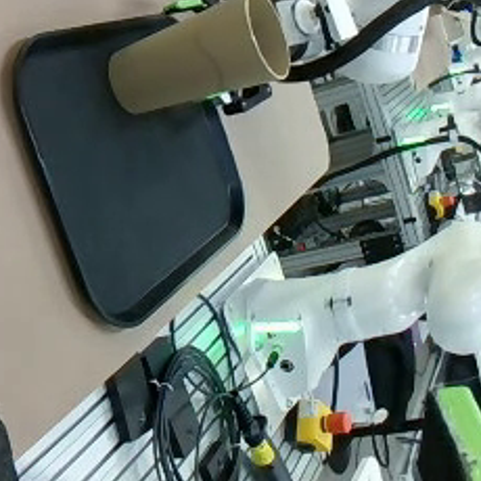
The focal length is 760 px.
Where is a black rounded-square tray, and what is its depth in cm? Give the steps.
Position in the image: (145, 195)
Opposite edges: (85, 27), (179, 285)
Size in pixels = √((179 − 85)² + (285 − 27)²) = 275 px
Physical size ≈ 26.5 cm
Distance from the camera = focal length × physical size ÷ size in pixels = 760 × 26.5 ÷ 275 = 73.2 cm
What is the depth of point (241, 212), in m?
0.88
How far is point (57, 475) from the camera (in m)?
0.75
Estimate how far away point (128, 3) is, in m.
0.79
